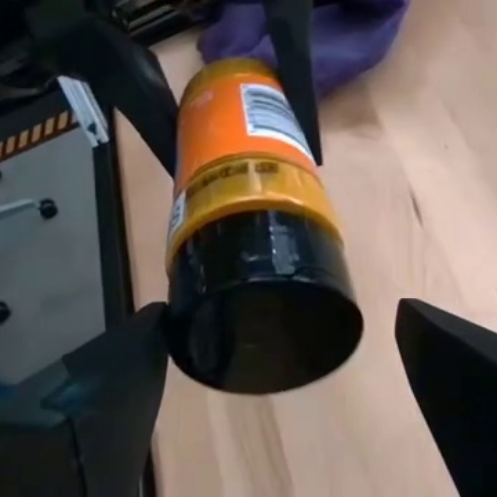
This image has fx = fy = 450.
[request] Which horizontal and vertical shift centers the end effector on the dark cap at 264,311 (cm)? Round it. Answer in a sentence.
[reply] To center the dark cap at 264,311 on the tool axis, the gripper moves 1 cm to the left and 1 cm up.
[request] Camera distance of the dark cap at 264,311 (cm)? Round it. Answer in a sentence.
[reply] The dark cap at 264,311 is at a depth of 10 cm.
